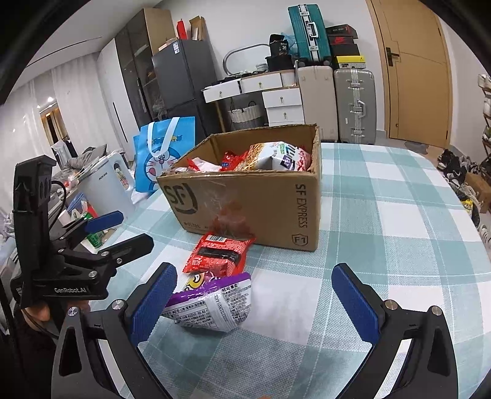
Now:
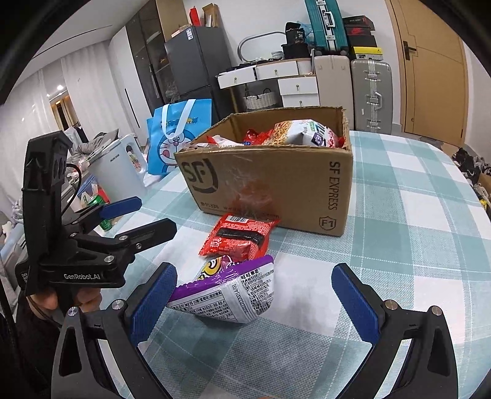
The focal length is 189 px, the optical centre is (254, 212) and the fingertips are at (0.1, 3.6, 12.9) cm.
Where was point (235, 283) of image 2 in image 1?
[216, 294]
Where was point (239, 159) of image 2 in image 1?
[214, 184]
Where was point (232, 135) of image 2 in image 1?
[213, 155]
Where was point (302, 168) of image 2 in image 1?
[270, 191]
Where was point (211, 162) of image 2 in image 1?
[190, 186]
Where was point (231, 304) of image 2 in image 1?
[213, 313]
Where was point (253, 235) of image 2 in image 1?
[230, 254]
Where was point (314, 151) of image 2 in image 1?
[280, 175]
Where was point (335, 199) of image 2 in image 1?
[304, 218]
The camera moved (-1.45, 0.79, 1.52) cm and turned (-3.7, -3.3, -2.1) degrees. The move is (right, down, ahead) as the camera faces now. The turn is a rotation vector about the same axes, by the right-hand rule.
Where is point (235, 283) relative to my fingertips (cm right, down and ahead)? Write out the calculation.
Match in image 1: (216, 294)
Lens distortion: too large to triangulate
Depth by eye: about 11.8 cm
Right of the camera: about -1.3 cm
Down from the camera: about 4.7 cm
From the fingertips = (right, down, depth) - fingertips = (-1.3, 4.7, 11.8) - (0.1, 3.6, 12.9) = (-1.4, 1.1, -1.1) cm
If I closed now, would that point be between the fingertips? yes
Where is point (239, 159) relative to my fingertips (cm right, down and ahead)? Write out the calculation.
Match in image 1: (214, 184)
Lens distortion: small
Corrected for the turn = (214, 184) rotated by (3.7, 3.3, 2.1) degrees = (226, 170)
Parallax in x = 226 - 239 = -13 px
Pixels from centre = 226 - 254 = -28 px
Depth = (focal length * move right - pixels from centre * move ahead) / parallax = (189 * (-1.45) - (-28) * 1.52) / (-13) = (-274.05 - (-42.56)) / (-13) = -231.49 / (-13) = 17.8 cm
Right of the camera = (x - centre x) * depth / focal length = (239 - 254) * 17.8 / 189 = -1.4 cm
Down from the camera = (y - centre y) * depth / focal length = (159 - 212) * 17.8 / 189 = -5.0 cm
From the fingertips = (right, down, depth) - fingertips = (-1.4, -5.0, 17.8) - (0.1, 3.6, 12.9) = (-1.5, -8.6, 4.9) cm
If I closed now, would that point be between the fingertips? no
